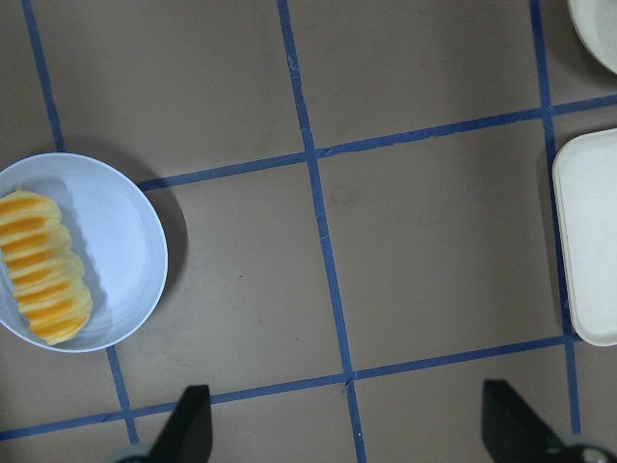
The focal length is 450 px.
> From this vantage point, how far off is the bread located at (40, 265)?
Approximately 0.423 m.
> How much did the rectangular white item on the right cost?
The photo gives no way to tell what it cost.
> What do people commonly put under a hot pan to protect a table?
A trivet.
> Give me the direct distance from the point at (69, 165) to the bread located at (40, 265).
Approximately 0.100 m.
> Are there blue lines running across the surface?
Yes, in a grid.
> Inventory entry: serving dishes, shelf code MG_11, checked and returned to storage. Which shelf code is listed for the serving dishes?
The serving dishes are listed under shelf code MG_11.
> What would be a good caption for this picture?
A ridged yellow item rests on a round white plate, with other white dishware nearby on a tiled surface.
